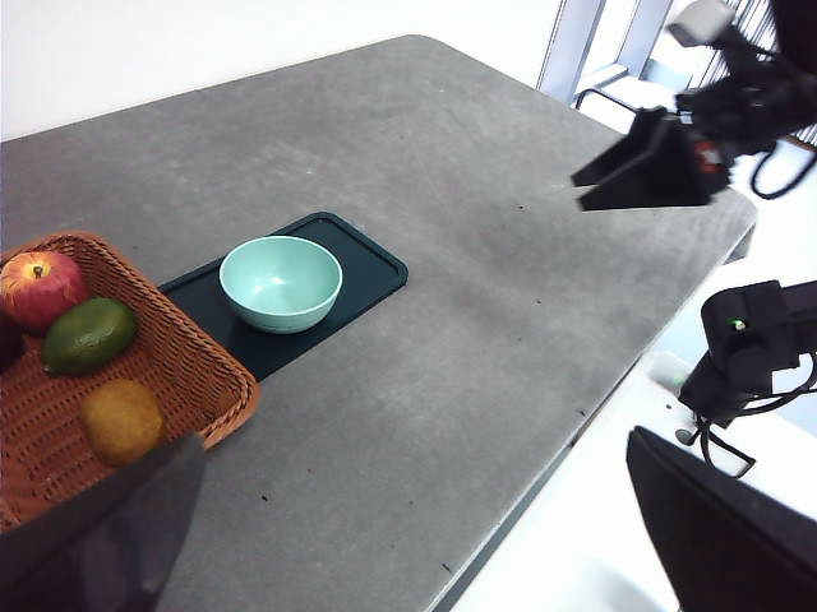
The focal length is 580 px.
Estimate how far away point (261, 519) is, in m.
0.466
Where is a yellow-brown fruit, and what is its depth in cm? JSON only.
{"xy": [121, 421], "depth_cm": 44.7}
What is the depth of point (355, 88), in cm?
103.6
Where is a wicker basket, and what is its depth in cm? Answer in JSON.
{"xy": [192, 370], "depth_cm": 51.4}
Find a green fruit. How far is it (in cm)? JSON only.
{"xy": [86, 335], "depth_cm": 49.6}
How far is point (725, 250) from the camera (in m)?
0.858
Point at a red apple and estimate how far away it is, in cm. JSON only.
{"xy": [38, 287], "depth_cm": 50.1}
